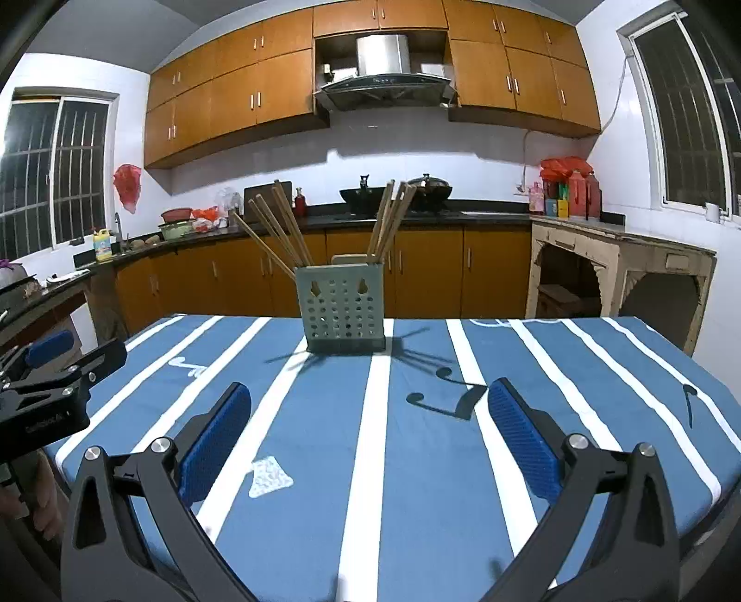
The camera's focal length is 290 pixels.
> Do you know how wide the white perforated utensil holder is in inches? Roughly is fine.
About 5 inches.
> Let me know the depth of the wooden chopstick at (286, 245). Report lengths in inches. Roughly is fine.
The depth is 15 inches.
